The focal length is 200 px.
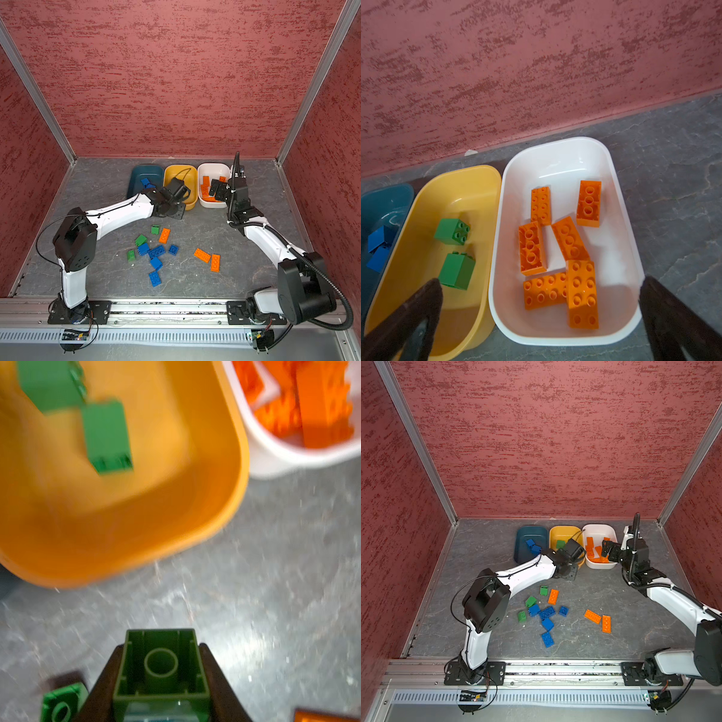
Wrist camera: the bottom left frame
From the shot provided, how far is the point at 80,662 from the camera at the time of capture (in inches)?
6.70

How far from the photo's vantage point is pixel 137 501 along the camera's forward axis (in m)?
0.178

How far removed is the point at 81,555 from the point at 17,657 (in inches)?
3.96

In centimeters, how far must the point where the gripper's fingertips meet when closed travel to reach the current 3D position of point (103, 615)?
10.0

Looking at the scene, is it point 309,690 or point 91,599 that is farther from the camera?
point 309,690

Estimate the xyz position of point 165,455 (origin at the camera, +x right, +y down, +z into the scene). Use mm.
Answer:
(-14, -73, 184)

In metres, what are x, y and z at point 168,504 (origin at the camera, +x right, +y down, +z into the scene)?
(-0.012, -0.031, 0.182)

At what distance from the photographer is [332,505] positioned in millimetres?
209

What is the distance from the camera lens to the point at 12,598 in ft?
0.536

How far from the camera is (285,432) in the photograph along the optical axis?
19.0 cm

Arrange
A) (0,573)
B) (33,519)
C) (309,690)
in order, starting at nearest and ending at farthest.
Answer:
1. (0,573)
2. (33,519)
3. (309,690)

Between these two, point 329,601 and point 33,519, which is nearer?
point 33,519

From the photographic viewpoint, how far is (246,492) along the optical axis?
0.647ft

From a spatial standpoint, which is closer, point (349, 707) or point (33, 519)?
point (33, 519)

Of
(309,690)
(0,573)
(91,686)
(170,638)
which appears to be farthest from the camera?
(309,690)

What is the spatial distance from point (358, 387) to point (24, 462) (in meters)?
0.311

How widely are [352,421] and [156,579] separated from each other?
0.755 feet

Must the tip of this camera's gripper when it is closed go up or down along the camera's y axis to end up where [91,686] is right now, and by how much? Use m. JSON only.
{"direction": "down", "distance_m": 0.067}

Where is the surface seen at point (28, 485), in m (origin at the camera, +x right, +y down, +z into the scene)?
(-0.126, -0.044, 0.156)

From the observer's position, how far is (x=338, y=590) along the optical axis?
0.678 feet

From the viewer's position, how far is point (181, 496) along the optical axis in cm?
18.4

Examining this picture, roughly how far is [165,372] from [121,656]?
0.212 meters

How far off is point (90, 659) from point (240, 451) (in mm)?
192

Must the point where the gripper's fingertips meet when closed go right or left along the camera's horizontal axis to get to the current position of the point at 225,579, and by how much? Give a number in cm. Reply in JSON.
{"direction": "right", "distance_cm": 5.1}

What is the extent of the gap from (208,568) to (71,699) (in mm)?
153

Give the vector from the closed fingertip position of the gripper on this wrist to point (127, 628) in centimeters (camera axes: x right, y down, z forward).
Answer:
(-3.7, 2.1, 8.3)

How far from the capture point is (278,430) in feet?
0.613
